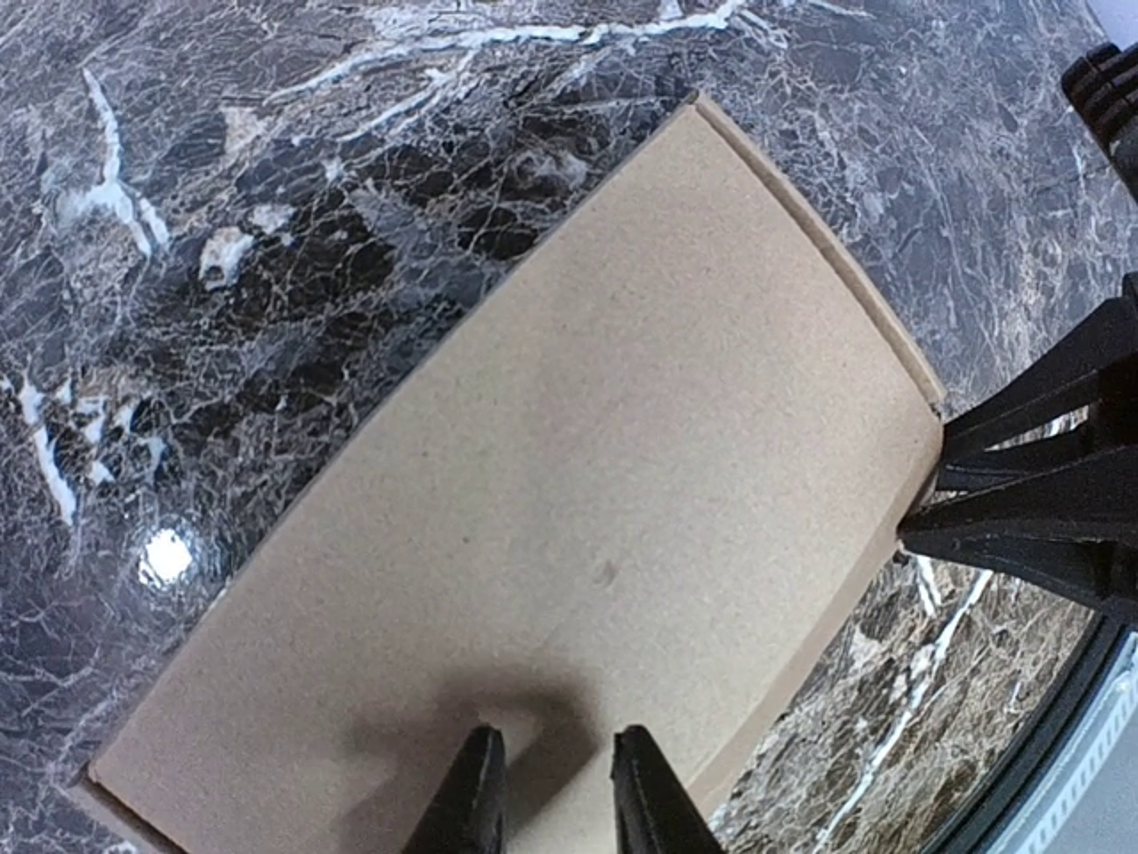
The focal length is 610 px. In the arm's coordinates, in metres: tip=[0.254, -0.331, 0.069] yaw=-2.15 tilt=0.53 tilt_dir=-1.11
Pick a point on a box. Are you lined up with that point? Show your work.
Box: at (623, 507)
Going straight down, the gripper lands at: (559, 738)
Offset right in the picture ≈ 0.012 m
Offset up in the picture ≈ 0.040 m
Picture right, in the arm's axes = (cos(yaw), sin(yaw)) = (cos(-2.15), sin(-2.15)) = (-0.547, -0.837)
Picture up, in the arm's axes = (-sin(yaw), cos(yaw)) = (0.837, -0.547)
Move = offset right × picture right + offset up × picture up = 0.012 × (-0.547, -0.837) + 0.040 × (0.837, -0.547) = (0.027, -0.032) m
New position = tip + move = (0.254, -0.331) + (0.027, -0.032) = (0.281, -0.363) m
Distance to move = √(0.027² + (-0.032)²) = 0.042 m
Lined up (within 0.02 m)? 0.042 ≥ 0.02, so no
